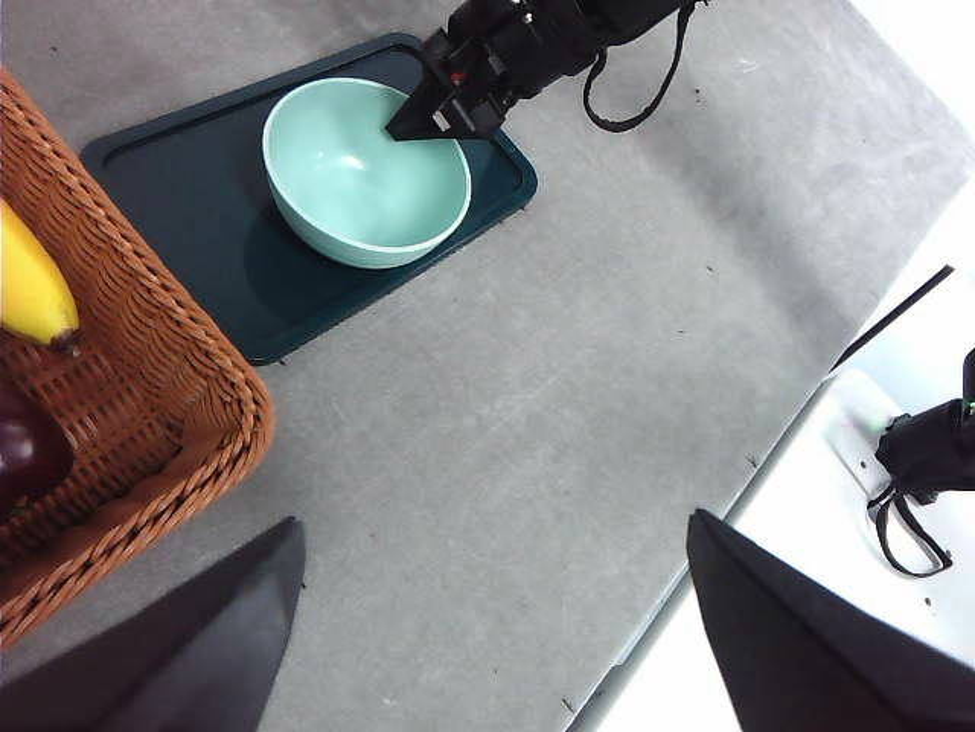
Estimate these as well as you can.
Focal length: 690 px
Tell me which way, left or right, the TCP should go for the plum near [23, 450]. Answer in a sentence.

Relative to the gripper, the plum near [23, 450] is on the left.

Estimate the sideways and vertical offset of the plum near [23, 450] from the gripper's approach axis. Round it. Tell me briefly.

It's 0.20 meters left and 0.06 meters down.

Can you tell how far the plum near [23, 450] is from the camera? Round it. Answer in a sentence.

Seen from the camera, the plum near [23, 450] lies at a depth of 0.28 meters.

